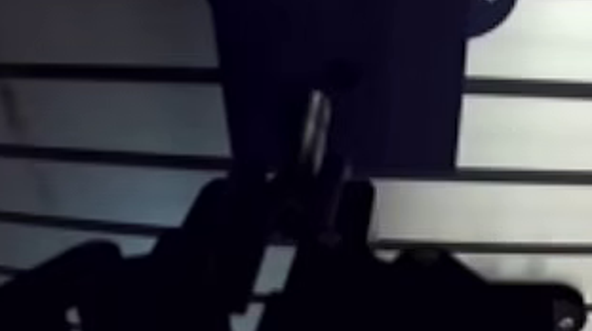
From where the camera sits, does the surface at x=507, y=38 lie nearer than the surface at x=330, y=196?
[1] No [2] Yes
1

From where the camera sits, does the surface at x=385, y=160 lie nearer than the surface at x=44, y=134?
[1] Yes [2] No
1

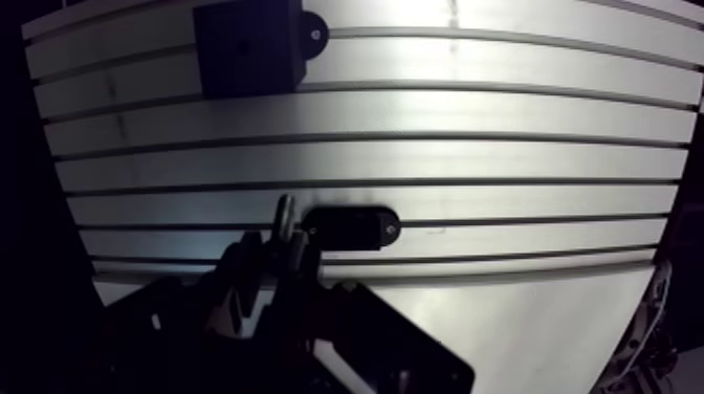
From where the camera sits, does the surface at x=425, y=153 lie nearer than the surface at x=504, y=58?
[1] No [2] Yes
1

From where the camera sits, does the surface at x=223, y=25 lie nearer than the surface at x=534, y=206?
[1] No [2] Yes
2

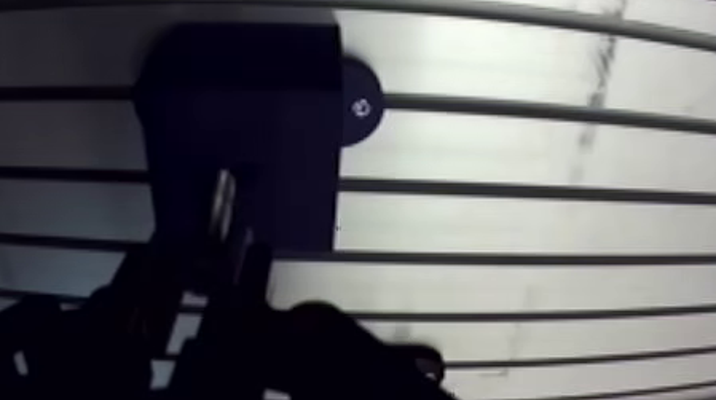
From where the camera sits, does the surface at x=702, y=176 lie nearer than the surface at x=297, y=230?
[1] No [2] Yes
1

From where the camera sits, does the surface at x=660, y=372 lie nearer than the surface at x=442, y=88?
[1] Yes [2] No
2

